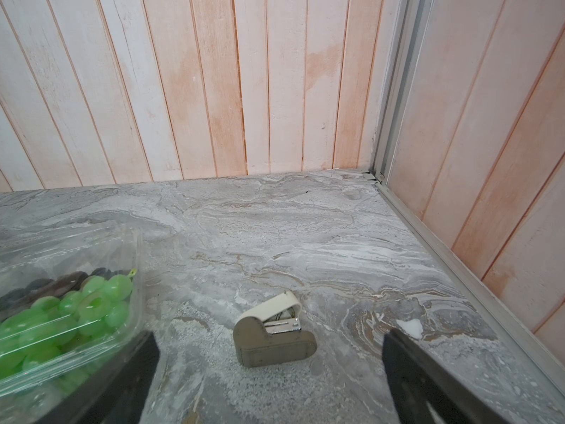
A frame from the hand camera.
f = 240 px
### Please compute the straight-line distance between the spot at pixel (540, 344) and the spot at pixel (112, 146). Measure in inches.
That's roughly 26.1 inches.

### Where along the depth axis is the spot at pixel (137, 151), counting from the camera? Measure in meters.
Roughly 0.466 meters from the viewpoint.

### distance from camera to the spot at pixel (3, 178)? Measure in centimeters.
About 45.2 centimeters from the camera.

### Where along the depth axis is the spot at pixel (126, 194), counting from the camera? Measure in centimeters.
Close to 43.5 centimeters.

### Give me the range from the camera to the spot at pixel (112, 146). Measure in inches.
Close to 18.0 inches.

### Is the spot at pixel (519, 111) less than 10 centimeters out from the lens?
no

